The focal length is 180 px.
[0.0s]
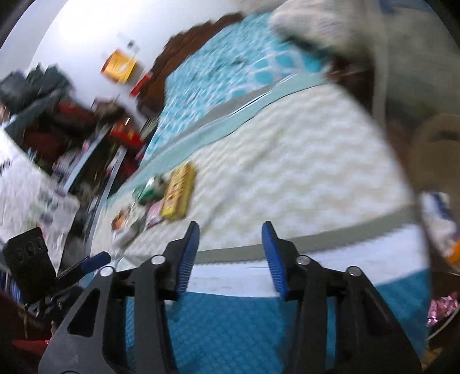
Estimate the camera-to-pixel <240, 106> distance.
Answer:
0.422 metres.
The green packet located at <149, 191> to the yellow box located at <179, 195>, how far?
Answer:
0.125 metres.
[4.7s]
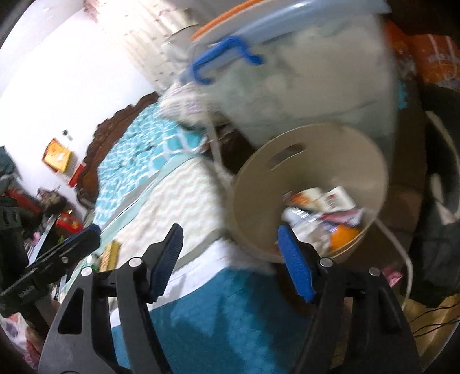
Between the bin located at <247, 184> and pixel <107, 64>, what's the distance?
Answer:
2.602 metres.
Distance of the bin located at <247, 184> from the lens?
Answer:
0.285 metres.
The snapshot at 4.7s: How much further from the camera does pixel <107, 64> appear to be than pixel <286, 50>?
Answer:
1.339 metres.
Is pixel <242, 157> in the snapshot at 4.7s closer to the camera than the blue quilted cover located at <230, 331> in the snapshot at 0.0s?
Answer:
No.
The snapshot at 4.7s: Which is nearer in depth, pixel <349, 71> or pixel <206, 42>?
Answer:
Pixel <349, 71>.
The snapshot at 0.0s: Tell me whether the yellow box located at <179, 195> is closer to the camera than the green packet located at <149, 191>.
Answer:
Yes.
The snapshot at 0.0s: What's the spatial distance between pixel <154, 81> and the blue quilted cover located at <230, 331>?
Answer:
2.348 metres.
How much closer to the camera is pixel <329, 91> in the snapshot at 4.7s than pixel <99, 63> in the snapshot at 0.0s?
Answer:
1.199 metres.
